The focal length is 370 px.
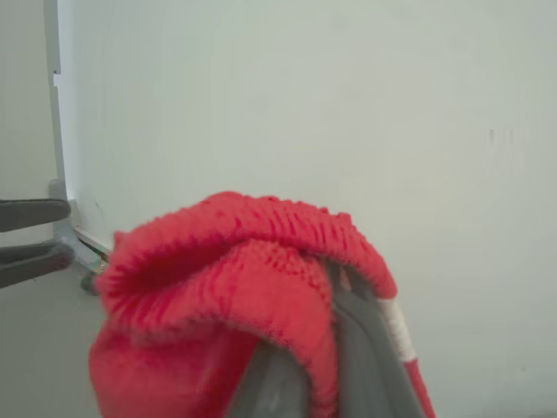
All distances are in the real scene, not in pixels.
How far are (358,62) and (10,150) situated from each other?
2.617ft

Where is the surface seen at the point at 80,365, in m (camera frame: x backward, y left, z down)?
(-0.755, 0.390, 0.312)

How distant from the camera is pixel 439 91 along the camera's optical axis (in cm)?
48.2

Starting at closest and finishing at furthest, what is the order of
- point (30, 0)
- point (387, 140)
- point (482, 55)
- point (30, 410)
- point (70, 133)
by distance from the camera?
point (482, 55) → point (387, 140) → point (30, 410) → point (30, 0) → point (70, 133)

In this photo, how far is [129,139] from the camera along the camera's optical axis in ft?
2.901

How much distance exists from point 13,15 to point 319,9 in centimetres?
65.4

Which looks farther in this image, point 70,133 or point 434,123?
point 70,133

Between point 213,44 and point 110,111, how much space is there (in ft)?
1.129

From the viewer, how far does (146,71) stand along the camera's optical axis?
0.802m

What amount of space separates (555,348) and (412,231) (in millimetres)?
270

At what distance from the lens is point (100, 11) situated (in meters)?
0.835

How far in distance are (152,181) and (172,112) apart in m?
0.175

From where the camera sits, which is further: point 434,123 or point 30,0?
point 30,0

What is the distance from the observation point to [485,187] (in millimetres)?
471

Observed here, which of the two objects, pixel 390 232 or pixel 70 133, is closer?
pixel 390 232

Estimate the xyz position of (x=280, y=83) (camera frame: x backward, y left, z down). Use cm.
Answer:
(-62.8, -0.5, -20.8)

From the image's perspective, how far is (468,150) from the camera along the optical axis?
475mm

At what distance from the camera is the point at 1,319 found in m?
0.849

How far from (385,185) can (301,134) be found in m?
0.170

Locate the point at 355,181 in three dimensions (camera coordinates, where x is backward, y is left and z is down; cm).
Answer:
(-58.6, -12.6, -4.6)

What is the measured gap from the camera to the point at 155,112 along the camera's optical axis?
81.7 cm

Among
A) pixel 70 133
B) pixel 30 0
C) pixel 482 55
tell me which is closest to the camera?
pixel 482 55

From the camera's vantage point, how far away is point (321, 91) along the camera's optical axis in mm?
587
